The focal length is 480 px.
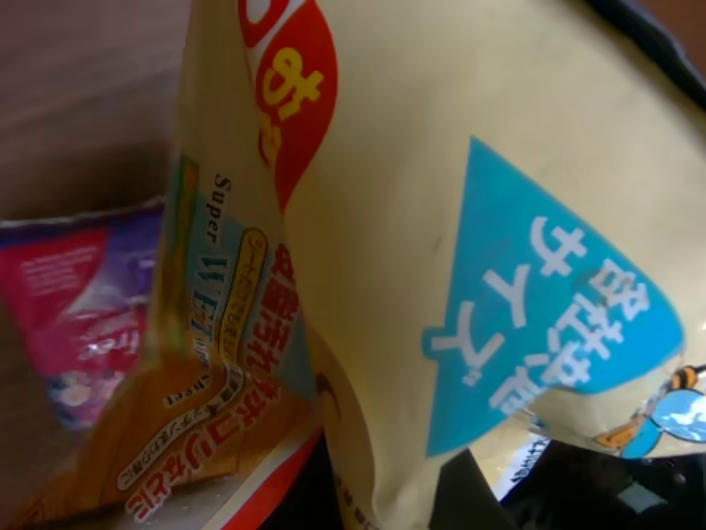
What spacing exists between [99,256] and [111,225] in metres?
0.02

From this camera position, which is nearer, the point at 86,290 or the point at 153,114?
the point at 86,290

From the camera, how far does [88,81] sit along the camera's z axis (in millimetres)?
308

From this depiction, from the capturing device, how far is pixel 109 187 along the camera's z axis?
1.062ft

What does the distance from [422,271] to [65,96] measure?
320 millimetres

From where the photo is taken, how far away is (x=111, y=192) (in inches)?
12.78

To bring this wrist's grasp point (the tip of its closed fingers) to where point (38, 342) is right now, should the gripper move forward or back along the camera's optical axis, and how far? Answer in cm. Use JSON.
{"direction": "forward", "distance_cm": 18.1}

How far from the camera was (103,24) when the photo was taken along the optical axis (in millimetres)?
305

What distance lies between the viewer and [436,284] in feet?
0.23

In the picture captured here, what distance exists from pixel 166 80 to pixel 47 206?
11.2 cm

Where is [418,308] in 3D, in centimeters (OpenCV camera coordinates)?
(1.0, 0.6, 7.1)

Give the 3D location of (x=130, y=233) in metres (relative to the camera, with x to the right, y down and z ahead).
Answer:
(-0.129, -0.018, 0.284)

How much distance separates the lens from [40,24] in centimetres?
29.4

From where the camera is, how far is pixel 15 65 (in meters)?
0.29

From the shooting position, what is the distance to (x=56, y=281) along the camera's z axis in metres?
0.27

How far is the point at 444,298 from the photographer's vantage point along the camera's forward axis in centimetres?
7.1

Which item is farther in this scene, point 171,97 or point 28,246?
point 171,97

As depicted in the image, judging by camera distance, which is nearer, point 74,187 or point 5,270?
point 5,270

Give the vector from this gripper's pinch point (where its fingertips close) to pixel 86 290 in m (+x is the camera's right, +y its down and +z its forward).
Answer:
(-0.155, -0.019, 0.182)

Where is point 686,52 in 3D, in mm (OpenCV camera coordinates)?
(353, -225, 485)

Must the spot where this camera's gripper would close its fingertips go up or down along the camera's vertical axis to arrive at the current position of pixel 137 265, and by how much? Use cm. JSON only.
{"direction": "up", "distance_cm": 3.3}

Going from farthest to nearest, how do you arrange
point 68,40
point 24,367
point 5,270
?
point 24,367
point 68,40
point 5,270

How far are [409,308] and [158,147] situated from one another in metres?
0.31

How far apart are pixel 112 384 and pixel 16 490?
0.13m

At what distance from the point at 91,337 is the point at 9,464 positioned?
136 mm

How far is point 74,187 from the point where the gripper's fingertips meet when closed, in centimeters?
30.0

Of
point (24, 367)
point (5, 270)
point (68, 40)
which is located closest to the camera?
point (5, 270)
